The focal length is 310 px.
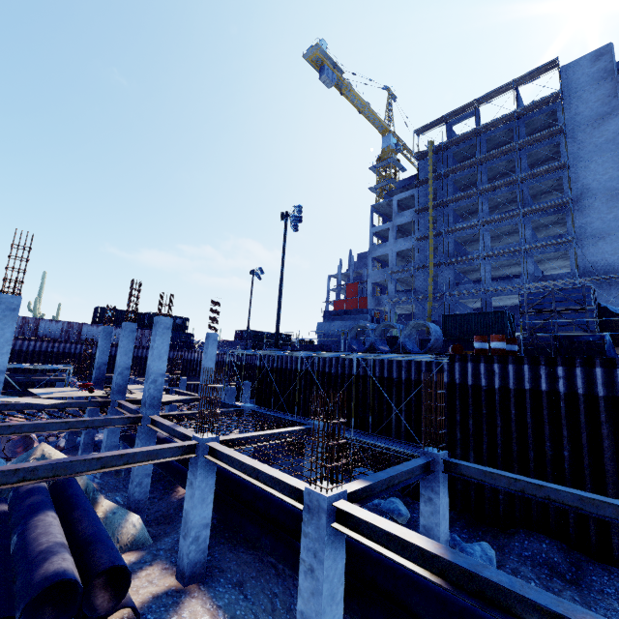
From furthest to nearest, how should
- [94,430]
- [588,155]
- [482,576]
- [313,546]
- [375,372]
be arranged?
[588,155] → [94,430] → [375,372] → [313,546] → [482,576]

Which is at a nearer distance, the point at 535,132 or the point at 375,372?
the point at 375,372

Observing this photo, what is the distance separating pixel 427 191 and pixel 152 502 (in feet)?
145

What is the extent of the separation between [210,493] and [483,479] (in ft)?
25.7

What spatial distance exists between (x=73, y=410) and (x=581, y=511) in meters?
28.7

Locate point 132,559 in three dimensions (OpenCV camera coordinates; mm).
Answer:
(-5828, 8211, 10164)

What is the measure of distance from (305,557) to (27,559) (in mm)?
6140

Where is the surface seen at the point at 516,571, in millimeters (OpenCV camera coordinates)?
(6164, 7773, 9195)

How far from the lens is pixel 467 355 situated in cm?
1320

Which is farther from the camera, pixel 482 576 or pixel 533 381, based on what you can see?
pixel 533 381

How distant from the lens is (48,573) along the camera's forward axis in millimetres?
6191

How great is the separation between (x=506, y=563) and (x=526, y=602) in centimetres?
811

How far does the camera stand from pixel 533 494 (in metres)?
7.72

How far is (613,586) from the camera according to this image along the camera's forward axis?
8.77m

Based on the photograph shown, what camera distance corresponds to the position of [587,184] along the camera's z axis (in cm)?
3027

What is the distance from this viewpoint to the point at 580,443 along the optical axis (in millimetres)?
10320

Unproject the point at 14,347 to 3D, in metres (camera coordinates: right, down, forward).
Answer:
(-30.11, 3.91, 31.64)

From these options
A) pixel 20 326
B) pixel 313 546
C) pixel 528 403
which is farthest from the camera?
pixel 20 326

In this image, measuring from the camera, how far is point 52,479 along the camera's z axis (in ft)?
22.7

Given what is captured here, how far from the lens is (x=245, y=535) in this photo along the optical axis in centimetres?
1019

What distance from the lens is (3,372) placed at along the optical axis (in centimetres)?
991

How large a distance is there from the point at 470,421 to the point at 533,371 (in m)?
3.07

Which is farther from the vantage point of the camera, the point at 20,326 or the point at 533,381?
the point at 20,326
